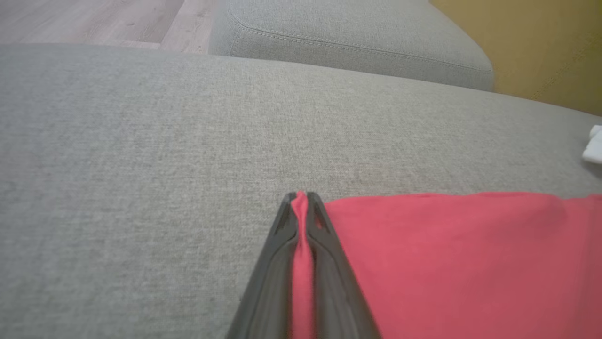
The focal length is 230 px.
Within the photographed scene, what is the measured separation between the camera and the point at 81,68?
0.15 m

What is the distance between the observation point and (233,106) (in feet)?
0.48

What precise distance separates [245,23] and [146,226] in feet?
1.16

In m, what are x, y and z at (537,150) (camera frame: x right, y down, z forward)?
(0.192, -0.024, 0.178)

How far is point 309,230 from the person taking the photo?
81mm

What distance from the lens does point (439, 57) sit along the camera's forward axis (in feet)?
1.31

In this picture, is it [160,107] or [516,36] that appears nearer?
[160,107]

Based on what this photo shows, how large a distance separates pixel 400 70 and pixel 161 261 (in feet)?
1.44

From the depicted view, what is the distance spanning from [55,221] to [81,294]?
33 mm

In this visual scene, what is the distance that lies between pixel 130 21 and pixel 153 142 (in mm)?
1222

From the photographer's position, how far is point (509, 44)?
1.536 feet

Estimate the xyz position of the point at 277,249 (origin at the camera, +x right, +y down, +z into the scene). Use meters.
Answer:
(-0.008, 0.022, 0.074)

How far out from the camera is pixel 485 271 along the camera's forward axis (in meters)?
0.09

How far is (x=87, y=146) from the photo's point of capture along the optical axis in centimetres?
10.8

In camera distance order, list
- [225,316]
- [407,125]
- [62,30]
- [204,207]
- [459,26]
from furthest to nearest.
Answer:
1. [62,30]
2. [459,26]
3. [407,125]
4. [204,207]
5. [225,316]

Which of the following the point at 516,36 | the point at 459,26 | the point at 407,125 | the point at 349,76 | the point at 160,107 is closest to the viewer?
the point at 160,107

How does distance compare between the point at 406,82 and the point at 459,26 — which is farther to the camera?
the point at 459,26

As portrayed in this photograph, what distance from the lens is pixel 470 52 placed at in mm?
434

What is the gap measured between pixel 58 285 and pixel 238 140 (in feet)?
0.30

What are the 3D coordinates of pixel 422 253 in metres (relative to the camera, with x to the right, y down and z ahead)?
(0.051, 0.031, 0.095)

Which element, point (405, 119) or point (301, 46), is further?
point (301, 46)

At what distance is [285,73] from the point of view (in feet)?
0.62

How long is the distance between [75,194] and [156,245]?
0.144 ft
